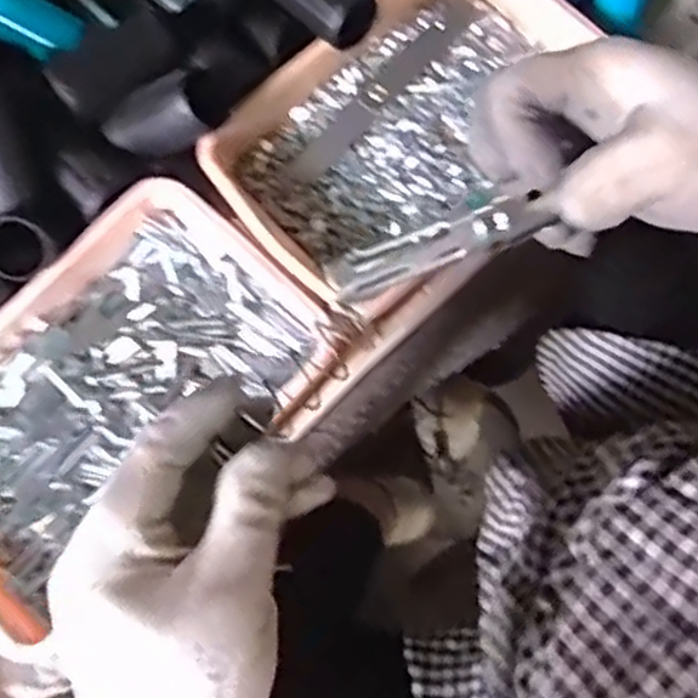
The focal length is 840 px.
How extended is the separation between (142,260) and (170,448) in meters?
0.18

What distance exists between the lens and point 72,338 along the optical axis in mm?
448

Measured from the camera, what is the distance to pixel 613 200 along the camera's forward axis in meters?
0.28

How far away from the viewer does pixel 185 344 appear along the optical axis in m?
0.45

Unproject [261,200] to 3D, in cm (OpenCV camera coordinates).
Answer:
(-4.7, -8.2, 46.3)

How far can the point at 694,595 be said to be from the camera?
29.5cm

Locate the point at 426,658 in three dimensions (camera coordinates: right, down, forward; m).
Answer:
(0.051, 0.194, 0.561)

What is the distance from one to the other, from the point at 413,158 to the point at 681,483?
224 millimetres

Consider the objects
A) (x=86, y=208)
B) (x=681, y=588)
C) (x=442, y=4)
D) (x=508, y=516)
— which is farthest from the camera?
(x=508, y=516)

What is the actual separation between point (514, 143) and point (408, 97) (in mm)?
180

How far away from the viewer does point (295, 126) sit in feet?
1.54

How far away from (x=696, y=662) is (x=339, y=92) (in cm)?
33.6

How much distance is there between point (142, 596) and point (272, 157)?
26.5 cm

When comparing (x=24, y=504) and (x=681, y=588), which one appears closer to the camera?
(x=681, y=588)

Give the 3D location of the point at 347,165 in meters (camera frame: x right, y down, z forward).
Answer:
(-0.001, -0.103, 0.466)

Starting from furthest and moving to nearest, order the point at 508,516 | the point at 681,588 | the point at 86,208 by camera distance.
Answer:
the point at 508,516
the point at 86,208
the point at 681,588

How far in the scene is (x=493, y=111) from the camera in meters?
0.30

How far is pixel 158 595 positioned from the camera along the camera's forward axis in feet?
0.92

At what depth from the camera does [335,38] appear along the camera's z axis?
1.397 feet

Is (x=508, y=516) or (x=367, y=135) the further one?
(x=508, y=516)

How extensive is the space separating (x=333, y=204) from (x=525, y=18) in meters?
0.15

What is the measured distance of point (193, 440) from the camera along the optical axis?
0.991ft
